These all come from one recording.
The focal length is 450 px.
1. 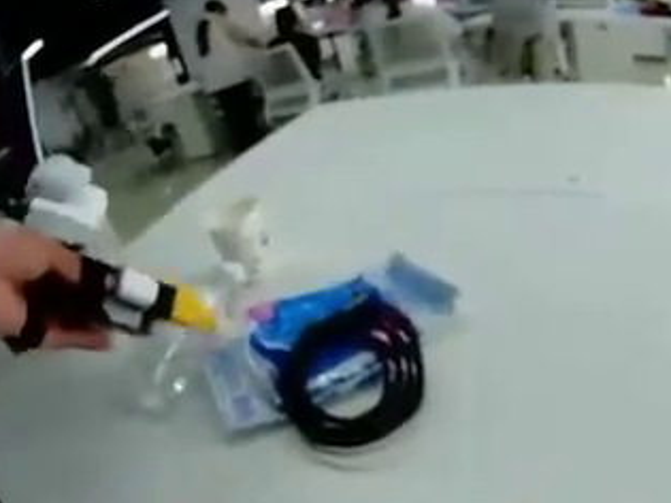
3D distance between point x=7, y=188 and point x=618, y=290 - 0.899 m.
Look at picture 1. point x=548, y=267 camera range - 0.387 m.
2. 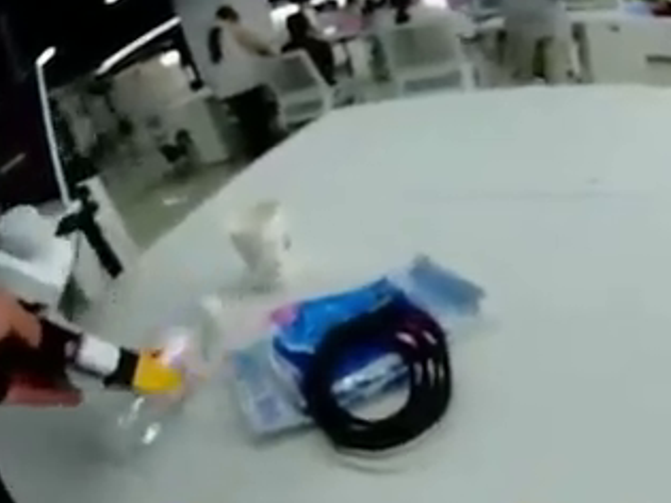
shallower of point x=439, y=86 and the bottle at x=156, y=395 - The bottle at x=156, y=395.
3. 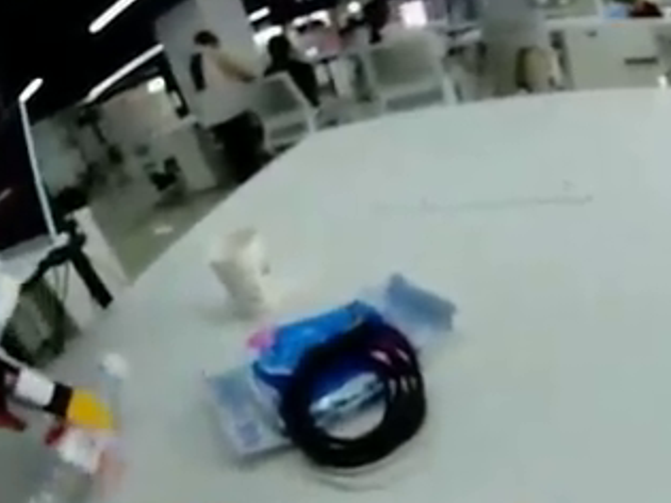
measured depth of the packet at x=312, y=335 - 0.386 m.
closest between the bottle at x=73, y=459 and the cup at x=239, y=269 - The bottle.
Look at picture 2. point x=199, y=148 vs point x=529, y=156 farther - Point x=199, y=148.
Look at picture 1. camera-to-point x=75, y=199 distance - 0.316 m.
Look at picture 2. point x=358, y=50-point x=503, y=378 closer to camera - Point x=503, y=378.
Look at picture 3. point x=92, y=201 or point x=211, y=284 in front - Point x=211, y=284.
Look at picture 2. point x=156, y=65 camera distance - 4.627 m.
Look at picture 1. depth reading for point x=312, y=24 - 3.381 m.
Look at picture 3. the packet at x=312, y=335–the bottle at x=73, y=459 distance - 0.239 m.
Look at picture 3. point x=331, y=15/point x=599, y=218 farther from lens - Point x=331, y=15.
